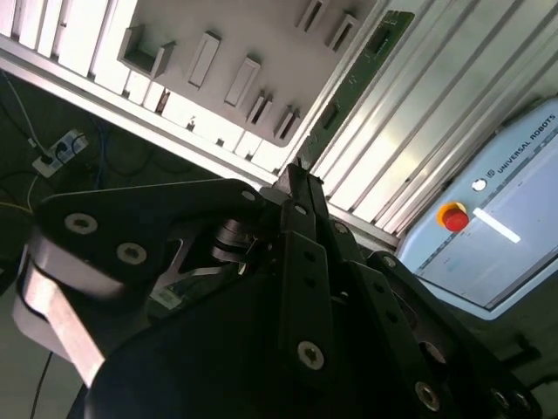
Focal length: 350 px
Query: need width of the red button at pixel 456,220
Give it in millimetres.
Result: 29
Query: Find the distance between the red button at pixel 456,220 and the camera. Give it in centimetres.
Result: 42.7
